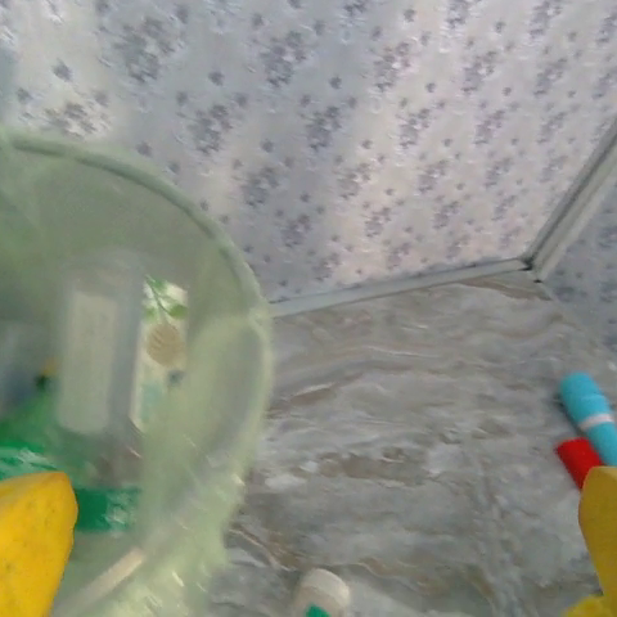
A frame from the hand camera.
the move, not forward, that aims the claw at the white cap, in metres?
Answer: left 0.001 / down 0.287
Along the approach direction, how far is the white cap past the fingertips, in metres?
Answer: 0.184
